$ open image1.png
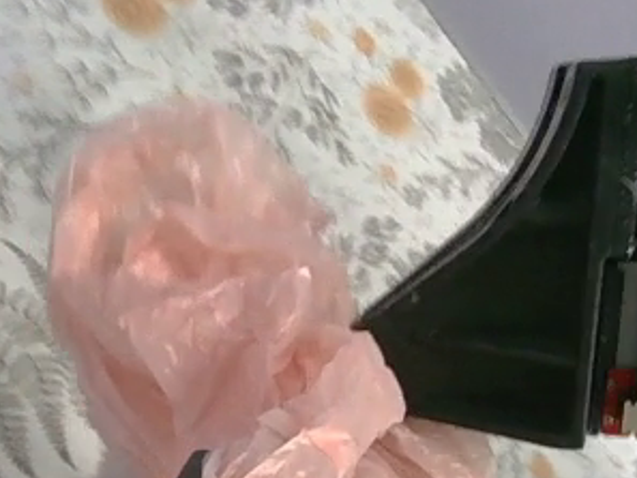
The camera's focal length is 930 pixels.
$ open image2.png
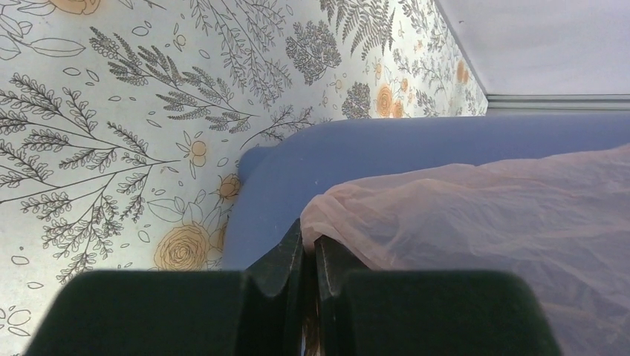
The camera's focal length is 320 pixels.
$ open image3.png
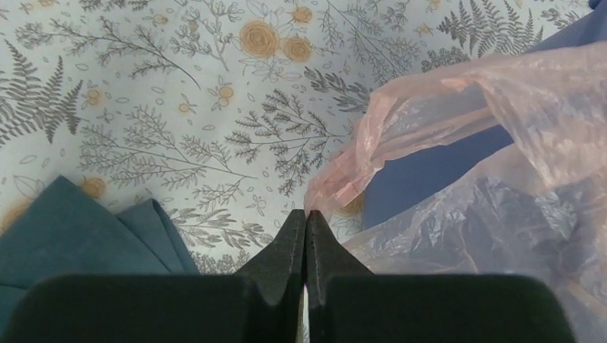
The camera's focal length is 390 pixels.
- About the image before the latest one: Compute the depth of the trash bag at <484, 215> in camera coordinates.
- 14.3 centimetres
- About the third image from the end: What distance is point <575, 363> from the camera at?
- 24.0 centimetres
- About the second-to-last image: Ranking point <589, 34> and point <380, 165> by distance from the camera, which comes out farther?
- point <589, 34>
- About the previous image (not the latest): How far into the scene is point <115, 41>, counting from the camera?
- 16.7 centimetres
